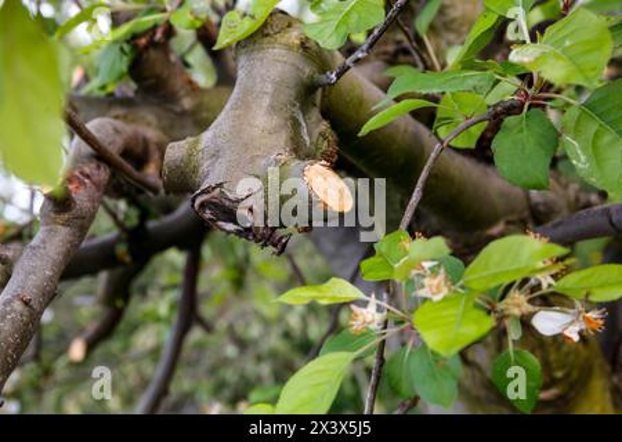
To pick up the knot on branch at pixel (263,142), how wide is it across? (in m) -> 0.095 m.
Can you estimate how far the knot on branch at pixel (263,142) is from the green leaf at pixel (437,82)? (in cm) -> 10.4 cm.
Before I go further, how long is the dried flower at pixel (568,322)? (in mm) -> 39 mm.
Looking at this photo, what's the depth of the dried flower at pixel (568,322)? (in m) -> 0.577 m.
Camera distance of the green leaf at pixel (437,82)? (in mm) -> 572 mm.
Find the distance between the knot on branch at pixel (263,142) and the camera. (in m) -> 0.601 m.
